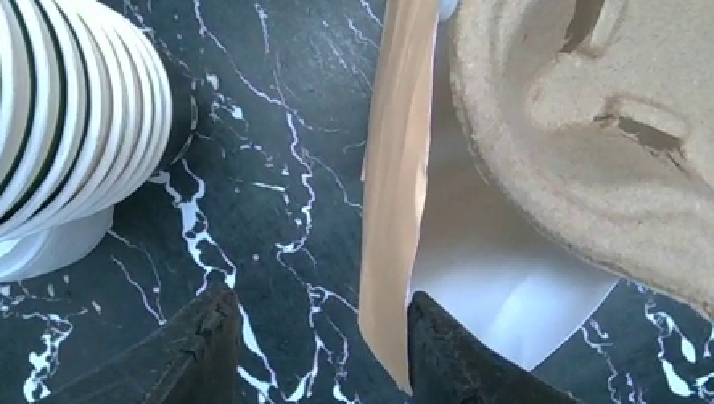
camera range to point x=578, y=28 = 15.6 cm.
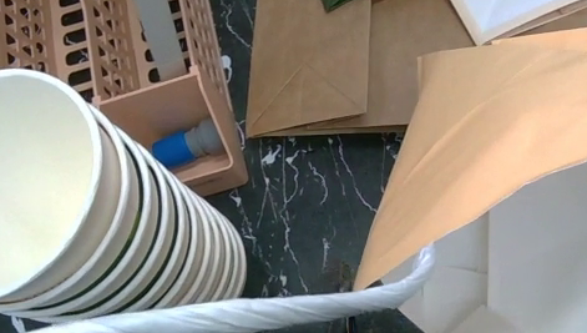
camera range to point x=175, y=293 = 26.6 cm.
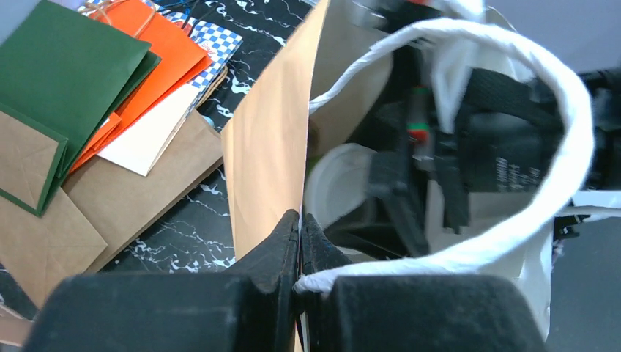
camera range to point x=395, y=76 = 20.7 cm.
